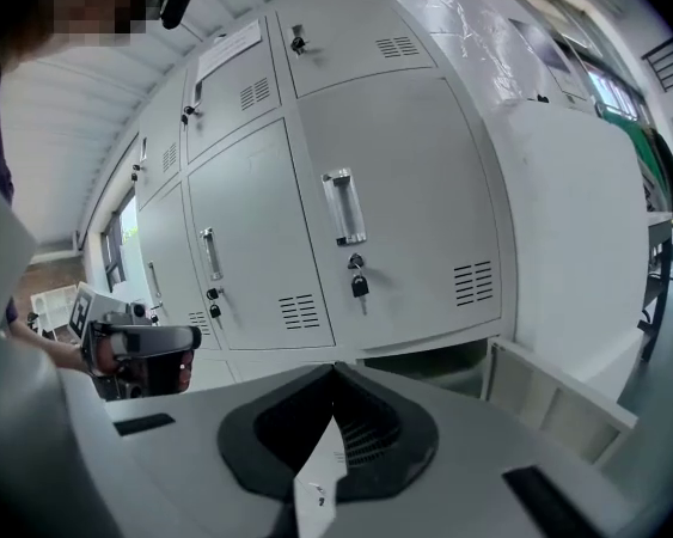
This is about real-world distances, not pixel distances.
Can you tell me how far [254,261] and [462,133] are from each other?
39.9 cm

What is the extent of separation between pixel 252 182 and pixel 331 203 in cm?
15.8

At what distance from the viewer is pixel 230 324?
0.349 metres

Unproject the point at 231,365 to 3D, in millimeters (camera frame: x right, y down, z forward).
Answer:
(-258, 236, 374)

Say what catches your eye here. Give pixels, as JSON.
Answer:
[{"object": "door", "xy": [549, 389]}, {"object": "open locker", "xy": [430, 359]}]

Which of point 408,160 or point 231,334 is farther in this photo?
point 231,334

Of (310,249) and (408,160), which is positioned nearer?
(408,160)

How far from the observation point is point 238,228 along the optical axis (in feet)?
1.002

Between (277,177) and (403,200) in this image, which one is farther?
(277,177)

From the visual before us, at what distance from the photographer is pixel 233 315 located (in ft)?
1.122

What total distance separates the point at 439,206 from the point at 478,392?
1.465 feet

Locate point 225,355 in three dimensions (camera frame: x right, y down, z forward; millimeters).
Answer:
(-270, 210, 373)

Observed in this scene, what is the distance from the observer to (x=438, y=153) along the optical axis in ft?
0.699

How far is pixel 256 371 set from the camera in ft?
1.167

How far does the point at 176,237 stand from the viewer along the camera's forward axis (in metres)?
0.349

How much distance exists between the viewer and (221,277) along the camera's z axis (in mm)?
333

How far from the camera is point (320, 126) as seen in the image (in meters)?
0.237

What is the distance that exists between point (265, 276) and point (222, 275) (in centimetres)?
10.7
